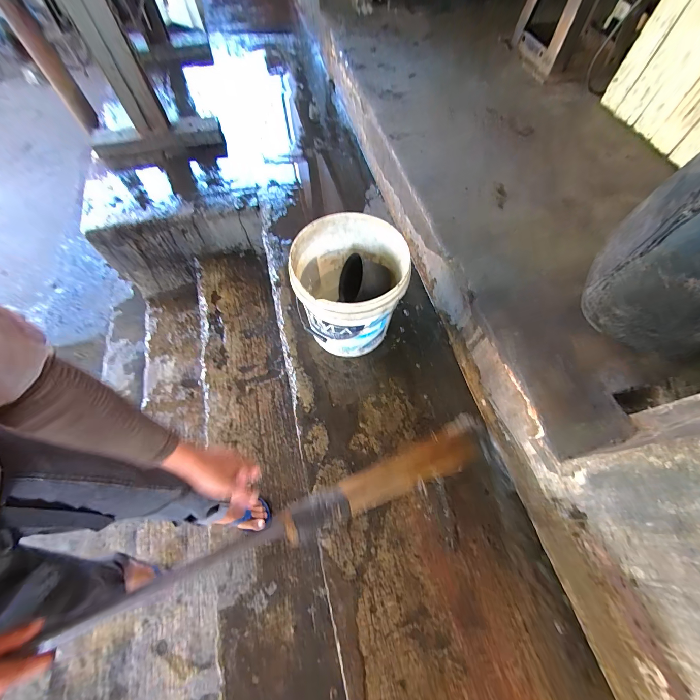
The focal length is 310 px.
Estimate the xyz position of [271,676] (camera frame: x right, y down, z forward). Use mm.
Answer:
(-210, 874, 820)

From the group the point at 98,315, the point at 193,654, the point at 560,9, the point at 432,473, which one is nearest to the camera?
the point at 432,473

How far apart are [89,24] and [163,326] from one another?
4.041 ft

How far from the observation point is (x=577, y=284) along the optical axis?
32.63 inches

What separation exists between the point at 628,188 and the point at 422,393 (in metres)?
0.978

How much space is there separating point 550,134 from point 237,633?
193.6cm

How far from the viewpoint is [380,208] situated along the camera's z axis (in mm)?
1332

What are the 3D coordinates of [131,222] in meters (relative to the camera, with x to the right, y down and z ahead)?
(-0.918, -0.535, 1.290)

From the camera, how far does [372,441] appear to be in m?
0.873

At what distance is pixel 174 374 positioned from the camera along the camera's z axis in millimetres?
1462

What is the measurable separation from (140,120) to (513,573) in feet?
7.425

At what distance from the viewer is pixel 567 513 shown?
2.108 ft

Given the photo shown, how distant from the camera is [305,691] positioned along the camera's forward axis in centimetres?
80.4

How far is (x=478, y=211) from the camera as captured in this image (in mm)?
959

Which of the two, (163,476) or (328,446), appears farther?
(328,446)

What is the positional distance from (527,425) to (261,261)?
127.6 cm

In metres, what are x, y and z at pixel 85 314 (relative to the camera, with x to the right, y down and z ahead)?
(-1.641, -0.219, 1.899)

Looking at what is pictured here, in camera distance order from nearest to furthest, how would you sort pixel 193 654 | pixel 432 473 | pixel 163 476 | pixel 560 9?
pixel 163 476
pixel 432 473
pixel 193 654
pixel 560 9

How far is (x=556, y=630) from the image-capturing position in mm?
680

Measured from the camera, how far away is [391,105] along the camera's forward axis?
4.044 ft

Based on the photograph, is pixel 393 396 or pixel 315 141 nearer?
pixel 393 396

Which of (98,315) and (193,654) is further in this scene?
(98,315)

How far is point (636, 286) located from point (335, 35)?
1.847 metres
